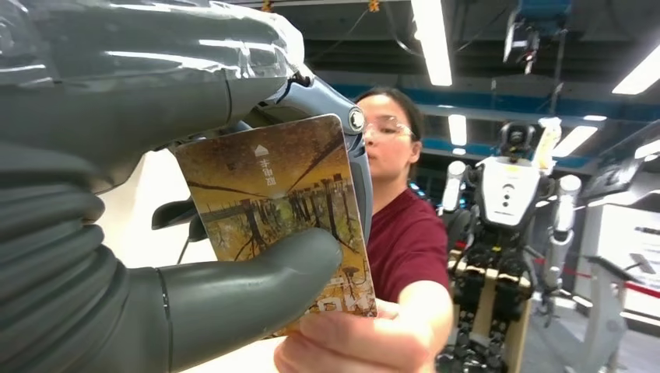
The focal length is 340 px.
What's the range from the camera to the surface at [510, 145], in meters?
roughly 1.80 meters
